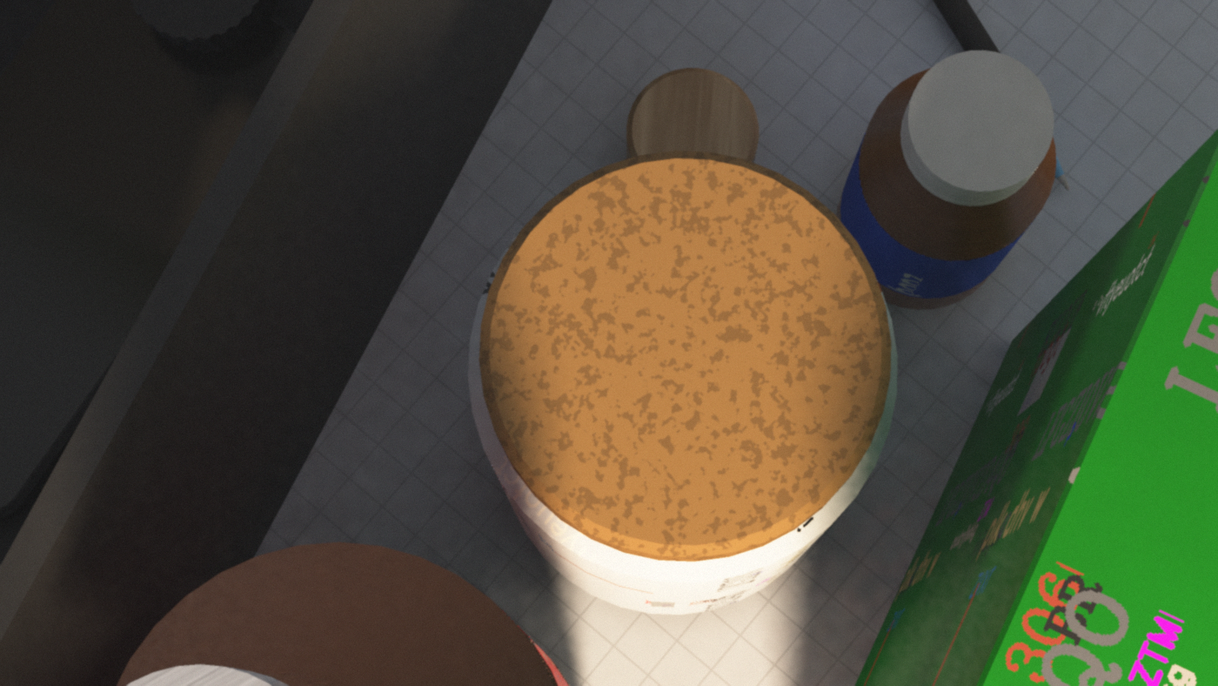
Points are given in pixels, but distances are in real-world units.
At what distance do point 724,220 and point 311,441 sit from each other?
6.56 inches

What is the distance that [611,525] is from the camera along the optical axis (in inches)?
16.04

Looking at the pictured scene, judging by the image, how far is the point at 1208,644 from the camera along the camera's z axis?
339 mm

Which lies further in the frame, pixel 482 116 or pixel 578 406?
pixel 482 116

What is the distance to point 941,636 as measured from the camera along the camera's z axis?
0.411 meters

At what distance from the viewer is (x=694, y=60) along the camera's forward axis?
568 mm

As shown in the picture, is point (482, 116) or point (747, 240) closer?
point (747, 240)

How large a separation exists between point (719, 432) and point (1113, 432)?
0.285ft

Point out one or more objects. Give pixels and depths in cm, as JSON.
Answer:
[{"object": "bottle", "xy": [950, 177], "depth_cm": 46.2}]

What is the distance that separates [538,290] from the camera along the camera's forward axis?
415 millimetres

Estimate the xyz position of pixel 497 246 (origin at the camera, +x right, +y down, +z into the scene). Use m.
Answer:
(-0.028, -0.024, 0.561)

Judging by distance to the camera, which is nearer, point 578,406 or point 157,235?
point 578,406

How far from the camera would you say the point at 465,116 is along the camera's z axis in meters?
0.536

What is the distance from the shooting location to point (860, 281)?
0.415 metres

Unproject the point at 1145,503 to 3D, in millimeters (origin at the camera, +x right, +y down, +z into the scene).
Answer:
(81, 24, 343)

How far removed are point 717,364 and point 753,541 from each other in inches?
1.29

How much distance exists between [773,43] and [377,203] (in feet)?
0.424

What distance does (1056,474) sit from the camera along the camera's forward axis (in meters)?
0.360
